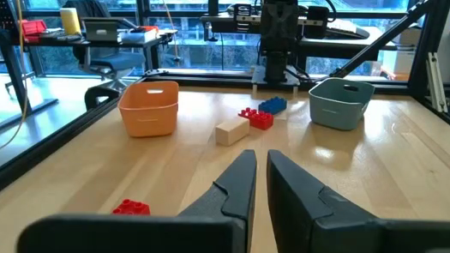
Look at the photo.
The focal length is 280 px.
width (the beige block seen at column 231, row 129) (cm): 3.8
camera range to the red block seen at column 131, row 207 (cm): 31.0
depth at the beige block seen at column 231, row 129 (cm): 47.5
